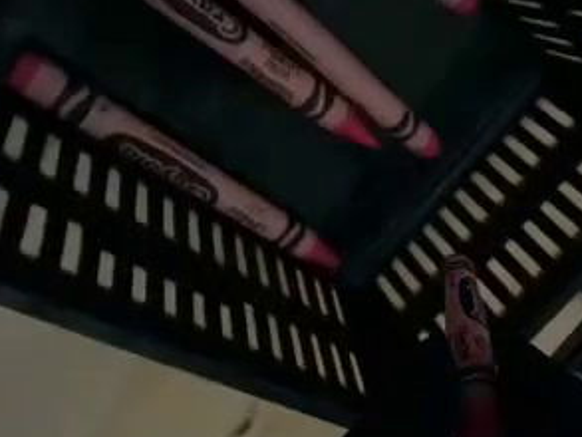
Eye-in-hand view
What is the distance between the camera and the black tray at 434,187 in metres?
The image puts the black tray at 434,187 at a depth of 0.184m.

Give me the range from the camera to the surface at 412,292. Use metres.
The image puts the surface at 412,292 at a depth of 0.180m.

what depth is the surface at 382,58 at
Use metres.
The image puts the surface at 382,58 at a depth of 0.162m.

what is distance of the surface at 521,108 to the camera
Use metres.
The range from the camera to the surface at 521,108 is 0.176m.

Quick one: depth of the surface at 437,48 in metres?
Relative to the camera, the surface at 437,48 sits at a depth of 0.163m.

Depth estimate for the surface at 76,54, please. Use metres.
The surface at 76,54 sits 0.145m from the camera.

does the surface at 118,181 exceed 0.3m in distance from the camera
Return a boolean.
false

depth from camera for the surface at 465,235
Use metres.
Looking through the camera, the surface at 465,235 is about 0.175m away.

